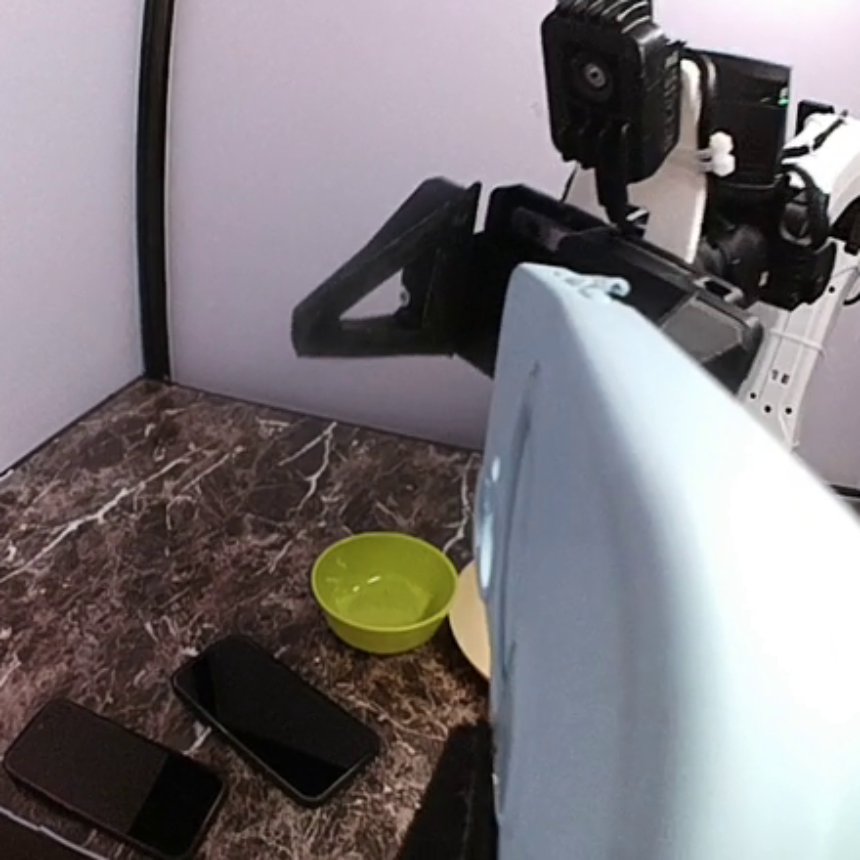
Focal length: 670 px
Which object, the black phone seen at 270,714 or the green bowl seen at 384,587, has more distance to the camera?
green bowl
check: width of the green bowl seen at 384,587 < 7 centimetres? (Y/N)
N
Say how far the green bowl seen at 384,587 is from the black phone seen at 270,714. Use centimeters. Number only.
15.3
